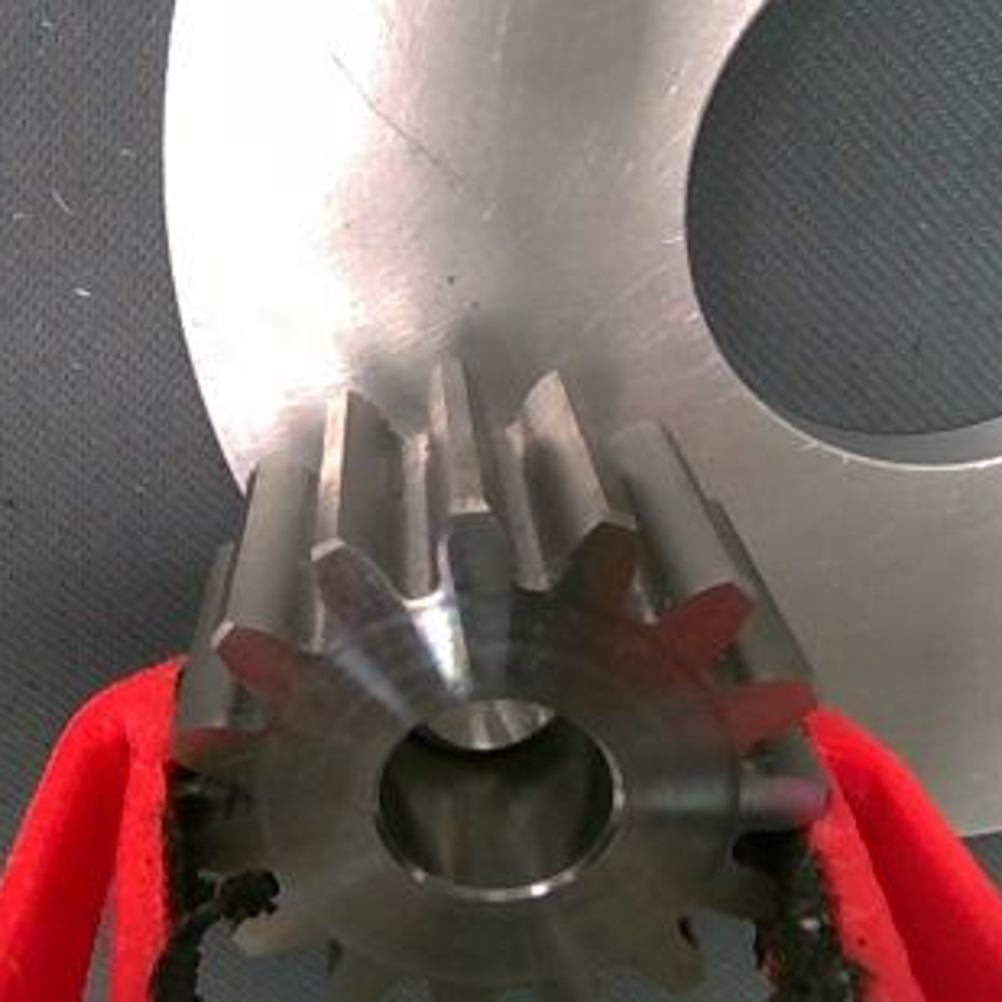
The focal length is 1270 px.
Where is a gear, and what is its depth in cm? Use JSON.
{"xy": [523, 825], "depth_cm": 8.4}
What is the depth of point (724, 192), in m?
0.11
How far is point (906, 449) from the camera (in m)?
0.12
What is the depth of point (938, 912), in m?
0.07
